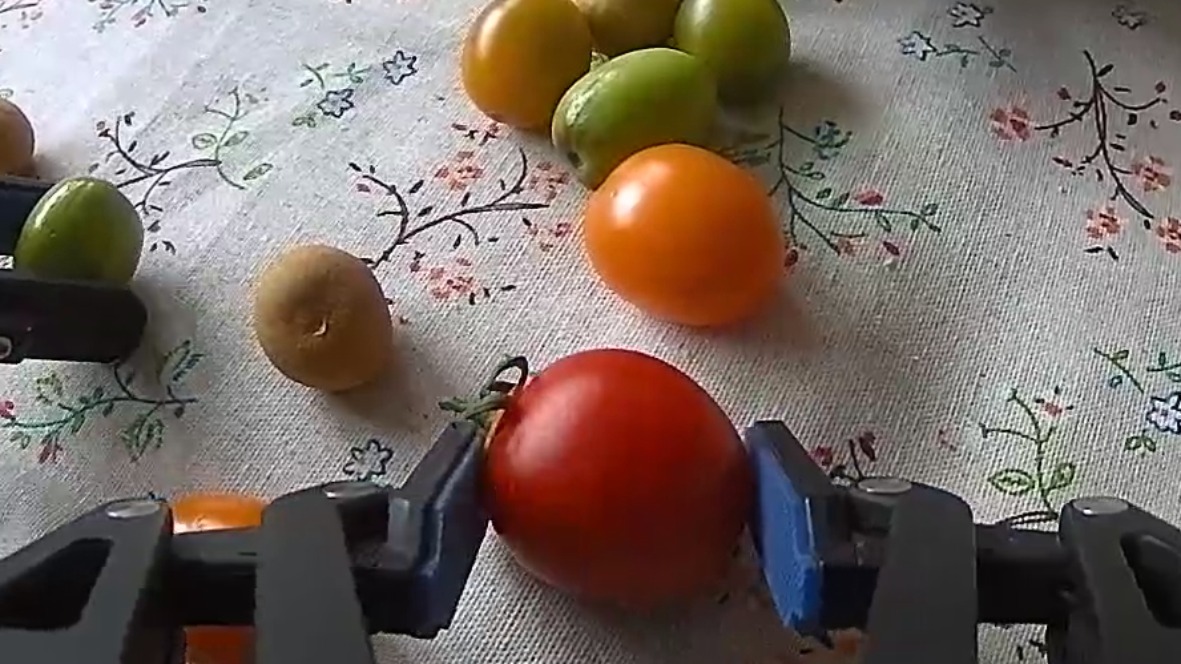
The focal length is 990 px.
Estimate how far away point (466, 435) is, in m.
0.130
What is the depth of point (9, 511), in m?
0.172
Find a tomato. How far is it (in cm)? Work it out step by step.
Pixel: (617, 477)
Edges: (496, 421), (741, 534)
Size in pixels = √((741 - 496)² + (534 - 421)²) = 270 px
Physical size ≈ 3.6 cm
Distance from the camera = focal length × physical size / size in pixels = 990 × 3.6 / 270 = 13.2 cm
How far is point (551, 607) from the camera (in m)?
0.155
